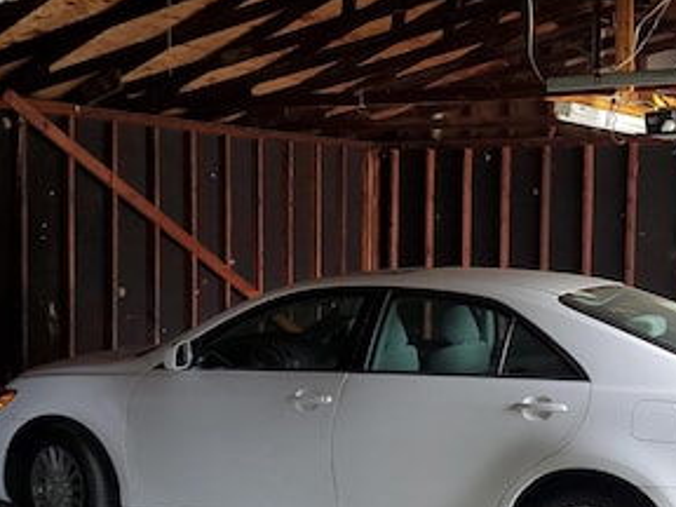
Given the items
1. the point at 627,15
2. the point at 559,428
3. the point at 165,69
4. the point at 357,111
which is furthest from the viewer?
the point at 357,111

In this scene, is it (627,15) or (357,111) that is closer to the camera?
(627,15)

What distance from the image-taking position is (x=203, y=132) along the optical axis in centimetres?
885

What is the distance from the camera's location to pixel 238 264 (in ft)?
30.5

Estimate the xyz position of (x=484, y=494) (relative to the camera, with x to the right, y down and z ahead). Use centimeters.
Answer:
(58, 95, 405)

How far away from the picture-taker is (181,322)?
8762 millimetres

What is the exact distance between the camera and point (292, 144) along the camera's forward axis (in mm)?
9887

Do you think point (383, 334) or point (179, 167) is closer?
point (383, 334)

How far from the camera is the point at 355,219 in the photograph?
10.8 meters

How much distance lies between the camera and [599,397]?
389cm

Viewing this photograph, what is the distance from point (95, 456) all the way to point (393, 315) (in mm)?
1656

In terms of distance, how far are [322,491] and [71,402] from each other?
4.69 feet

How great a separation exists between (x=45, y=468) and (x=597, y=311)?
283 centimetres

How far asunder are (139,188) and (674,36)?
4.34 meters

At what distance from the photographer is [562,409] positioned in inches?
155

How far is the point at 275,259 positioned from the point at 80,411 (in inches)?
188

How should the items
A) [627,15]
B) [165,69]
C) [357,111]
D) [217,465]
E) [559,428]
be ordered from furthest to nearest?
[357,111]
[165,69]
[627,15]
[217,465]
[559,428]

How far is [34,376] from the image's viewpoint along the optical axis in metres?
5.36

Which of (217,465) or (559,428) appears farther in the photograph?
(217,465)

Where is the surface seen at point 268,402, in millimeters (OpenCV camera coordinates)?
(-298, 652, 4555)

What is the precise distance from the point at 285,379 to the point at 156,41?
3092 mm

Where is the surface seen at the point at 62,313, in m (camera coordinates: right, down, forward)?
(-1.98, 0.44, 7.70)

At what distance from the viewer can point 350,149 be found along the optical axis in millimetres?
10640
